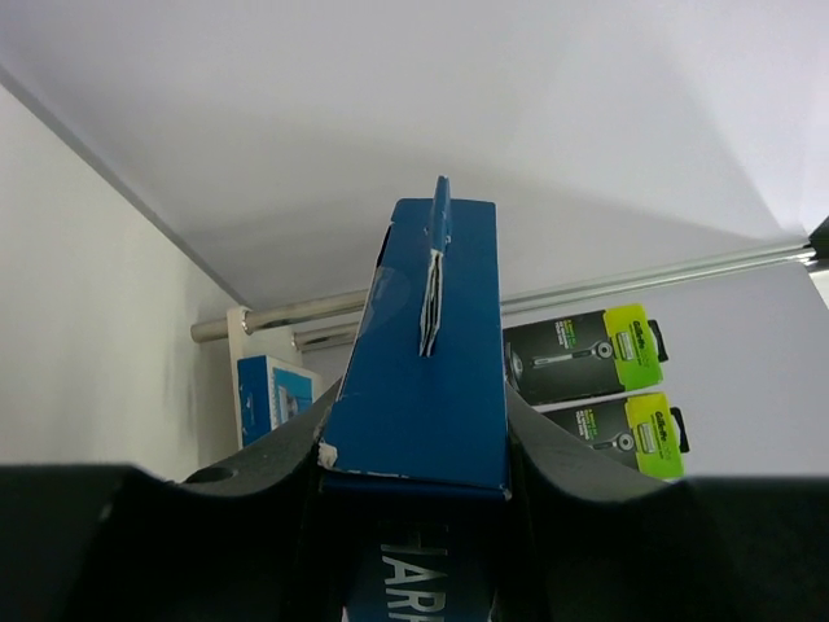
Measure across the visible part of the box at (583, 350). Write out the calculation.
Actual size: about 9.7 cm
Edges: (577, 315), (593, 396)
Apparent size = sqrt((593 - 577)^2 + (396 - 315)^2) = 83 px
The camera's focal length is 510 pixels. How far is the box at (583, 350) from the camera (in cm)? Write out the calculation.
Distance = focal length * actual size / apparent size = 510 * 9.7 / 83 = 59.6 cm
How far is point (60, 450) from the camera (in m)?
0.377
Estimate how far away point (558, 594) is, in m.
0.064
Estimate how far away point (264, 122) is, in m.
0.500
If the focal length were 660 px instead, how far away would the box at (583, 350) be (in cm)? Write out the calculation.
Distance = focal length * actual size / apparent size = 660 * 9.7 / 83 = 77.1 cm
